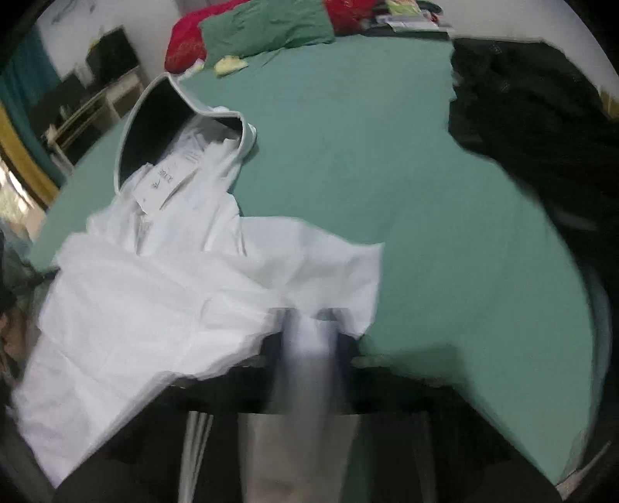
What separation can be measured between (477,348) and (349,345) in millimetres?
71

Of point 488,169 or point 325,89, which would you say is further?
point 325,89

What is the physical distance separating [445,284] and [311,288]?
74 millimetres

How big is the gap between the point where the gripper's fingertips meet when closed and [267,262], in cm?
4.3

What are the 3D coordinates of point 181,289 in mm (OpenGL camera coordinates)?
(-85, -20, -140)

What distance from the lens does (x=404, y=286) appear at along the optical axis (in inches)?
4.71

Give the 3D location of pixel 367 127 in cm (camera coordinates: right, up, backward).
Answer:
(5.7, 12.9, -20.3)

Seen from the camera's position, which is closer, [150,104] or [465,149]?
[465,149]

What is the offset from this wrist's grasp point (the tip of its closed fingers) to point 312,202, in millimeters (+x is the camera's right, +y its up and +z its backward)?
(1, 76, -34)

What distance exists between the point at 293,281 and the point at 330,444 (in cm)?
8.3

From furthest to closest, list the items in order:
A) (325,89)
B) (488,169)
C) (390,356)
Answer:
(325,89)
(488,169)
(390,356)

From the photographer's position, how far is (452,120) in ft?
0.61

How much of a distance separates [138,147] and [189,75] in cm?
90.8

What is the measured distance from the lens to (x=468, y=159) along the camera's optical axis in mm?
161

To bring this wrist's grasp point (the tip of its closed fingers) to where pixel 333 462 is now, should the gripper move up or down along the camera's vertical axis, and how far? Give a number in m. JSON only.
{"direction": "down", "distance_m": 0.044}

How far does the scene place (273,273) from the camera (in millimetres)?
129

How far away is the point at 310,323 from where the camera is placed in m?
0.11

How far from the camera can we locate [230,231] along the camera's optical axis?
6.20 inches

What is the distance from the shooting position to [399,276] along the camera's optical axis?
0.12 meters

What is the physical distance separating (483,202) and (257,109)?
11.60 inches

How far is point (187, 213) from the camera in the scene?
0.18 metres

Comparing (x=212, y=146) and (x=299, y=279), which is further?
(x=212, y=146)

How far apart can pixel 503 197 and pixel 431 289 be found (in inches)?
4.34

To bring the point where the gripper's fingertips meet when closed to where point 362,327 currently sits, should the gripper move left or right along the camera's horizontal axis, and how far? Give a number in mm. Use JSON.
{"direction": "right", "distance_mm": 25}

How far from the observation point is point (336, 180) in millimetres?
170

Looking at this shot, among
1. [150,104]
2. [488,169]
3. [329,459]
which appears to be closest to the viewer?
[329,459]

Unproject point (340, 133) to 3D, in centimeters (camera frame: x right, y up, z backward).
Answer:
(3.0, 12.1, -20.4)
